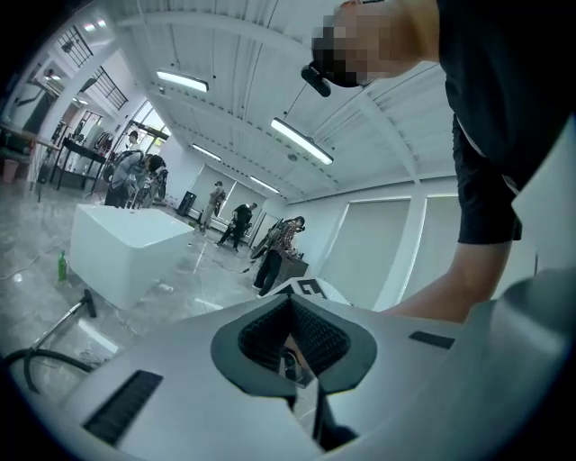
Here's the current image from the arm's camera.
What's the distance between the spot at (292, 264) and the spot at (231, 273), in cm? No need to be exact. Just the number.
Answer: 140
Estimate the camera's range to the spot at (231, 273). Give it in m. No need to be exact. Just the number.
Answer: 2.56
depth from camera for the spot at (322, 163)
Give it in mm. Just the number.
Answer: 2878
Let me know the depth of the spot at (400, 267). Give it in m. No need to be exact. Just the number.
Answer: 1.61
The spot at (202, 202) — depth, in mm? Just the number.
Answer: 4411
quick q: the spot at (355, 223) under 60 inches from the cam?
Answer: no
